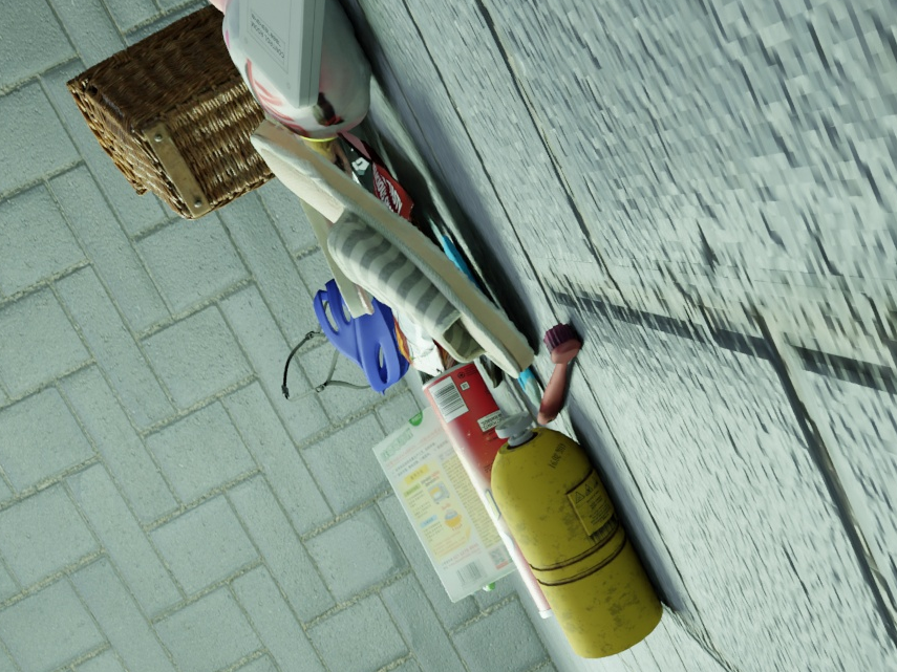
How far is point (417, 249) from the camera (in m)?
0.642
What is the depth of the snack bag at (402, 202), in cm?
83.0
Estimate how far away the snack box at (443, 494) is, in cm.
88.3
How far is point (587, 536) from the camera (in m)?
0.614
